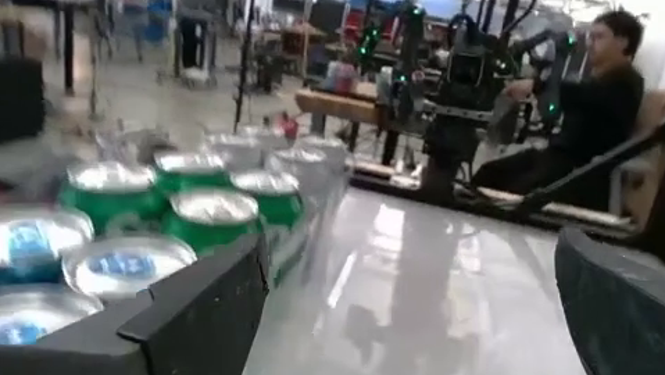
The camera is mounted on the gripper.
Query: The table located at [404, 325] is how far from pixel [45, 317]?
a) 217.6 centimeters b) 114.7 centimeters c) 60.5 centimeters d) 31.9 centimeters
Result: d
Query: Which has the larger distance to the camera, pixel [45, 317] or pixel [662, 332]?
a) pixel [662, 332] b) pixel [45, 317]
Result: b
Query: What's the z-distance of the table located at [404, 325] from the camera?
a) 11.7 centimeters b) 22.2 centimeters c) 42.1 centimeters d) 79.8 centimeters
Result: c
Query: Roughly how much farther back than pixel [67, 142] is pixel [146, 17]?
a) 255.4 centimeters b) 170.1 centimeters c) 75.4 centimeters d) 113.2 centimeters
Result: b
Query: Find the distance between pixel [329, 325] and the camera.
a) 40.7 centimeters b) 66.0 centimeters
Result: a
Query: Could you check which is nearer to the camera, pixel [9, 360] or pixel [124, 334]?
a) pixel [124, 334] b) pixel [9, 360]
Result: b
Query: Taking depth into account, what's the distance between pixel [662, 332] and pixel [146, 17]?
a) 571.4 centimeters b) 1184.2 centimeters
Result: a
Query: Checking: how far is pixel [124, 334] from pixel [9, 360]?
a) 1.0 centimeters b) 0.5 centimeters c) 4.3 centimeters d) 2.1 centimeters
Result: d
